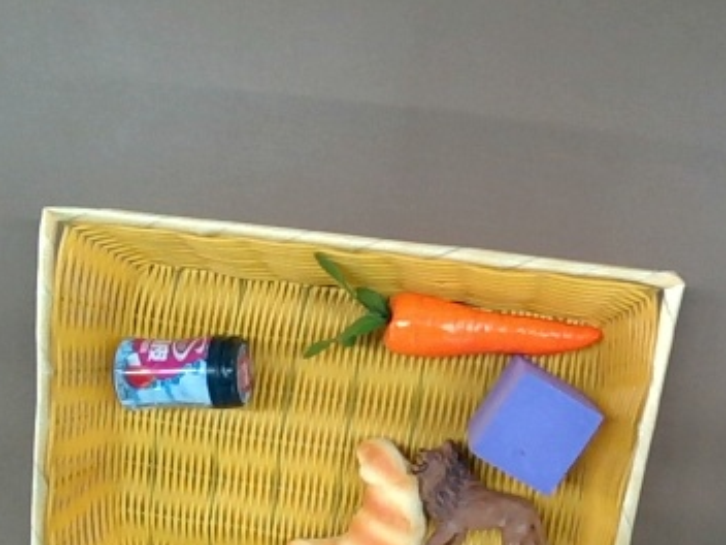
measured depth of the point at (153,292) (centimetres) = 56.7
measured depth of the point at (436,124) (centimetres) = 53.8
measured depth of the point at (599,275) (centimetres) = 46.5
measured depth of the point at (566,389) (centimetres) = 49.0
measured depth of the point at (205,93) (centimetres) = 56.0
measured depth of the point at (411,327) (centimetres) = 50.8
